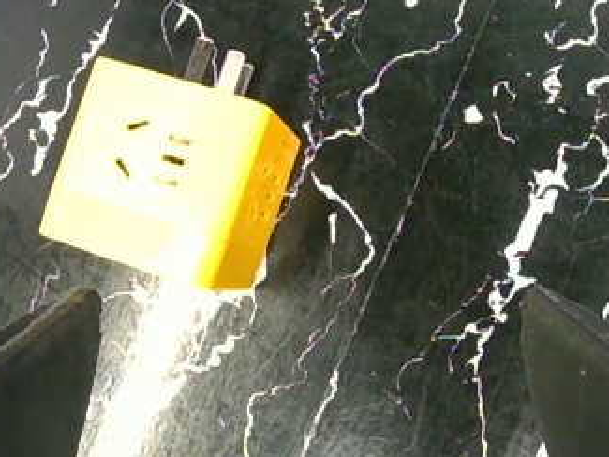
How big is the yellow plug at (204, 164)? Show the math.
True size ≈ 7.3 cm
Opposite edges: (75, 121), (283, 191)
Size in the image = √((283 - 75)² + (191 - 121)²) = 219 px
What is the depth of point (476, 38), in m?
0.268
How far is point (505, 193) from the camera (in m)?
0.261
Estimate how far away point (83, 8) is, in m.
0.294
